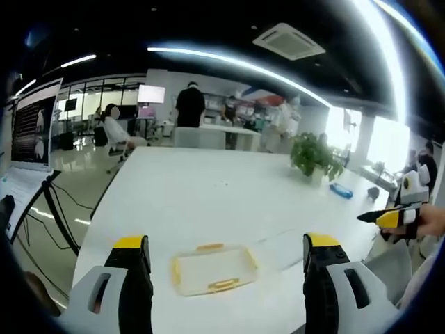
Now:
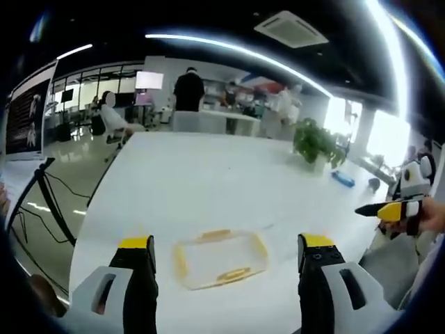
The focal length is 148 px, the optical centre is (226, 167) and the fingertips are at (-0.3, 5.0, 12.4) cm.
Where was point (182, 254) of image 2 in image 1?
[177, 264]
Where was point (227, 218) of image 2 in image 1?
[221, 232]
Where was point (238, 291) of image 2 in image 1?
[228, 299]
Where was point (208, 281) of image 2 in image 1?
[201, 289]
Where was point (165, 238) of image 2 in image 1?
[164, 249]
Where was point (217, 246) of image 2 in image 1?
[210, 258]
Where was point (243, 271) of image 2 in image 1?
[232, 281]
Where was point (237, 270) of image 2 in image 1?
[227, 280]
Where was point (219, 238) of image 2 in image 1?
[212, 251]
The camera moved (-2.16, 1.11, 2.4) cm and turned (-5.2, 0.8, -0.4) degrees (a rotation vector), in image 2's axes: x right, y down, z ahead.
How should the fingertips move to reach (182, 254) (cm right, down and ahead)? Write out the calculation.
Same point in image 1: (177, 264)
Lens distortion: too large to triangulate
Estimated depth ≈ 24.0 cm
Right of the camera ≈ -8.6 cm
Down from the camera ≈ 17.0 cm
From the fingertips = (right, down, depth) - fingertips = (-8.6, 17.0, 24.0) - (-0.3, 5.0, 12.4) = (-8.3, 12.0, 11.6) cm
Is that point where the fingertips would close? no
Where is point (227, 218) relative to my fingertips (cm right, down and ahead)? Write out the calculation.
Same point in image 1: (221, 232)
Lens distortion: small
With the camera's turn undone = (221, 232) rotated by (5.2, -0.8, 0.4) degrees = (219, 217)
Disparity in x = 219 - 227 = -8 px, too small to triangulate
Estimated depth ≈ 36.0 cm
Right of the camera ≈ 0.1 cm
Down from the camera ≈ 13.0 cm
From the fingertips = (right, down, depth) - fingertips = (0.1, 13.0, 36.0) - (-0.3, 5.0, 12.4) = (0.4, 8.0, 23.6) cm
Is that point where the fingertips would close? no
